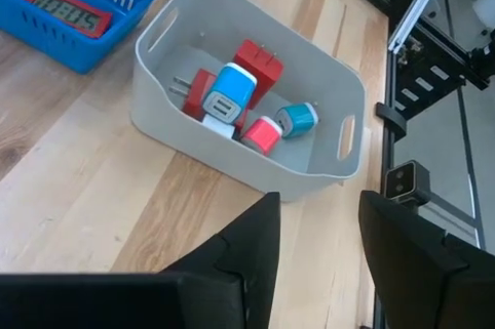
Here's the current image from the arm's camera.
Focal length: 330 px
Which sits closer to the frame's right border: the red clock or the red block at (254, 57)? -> The red block.
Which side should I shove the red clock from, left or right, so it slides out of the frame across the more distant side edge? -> Left.
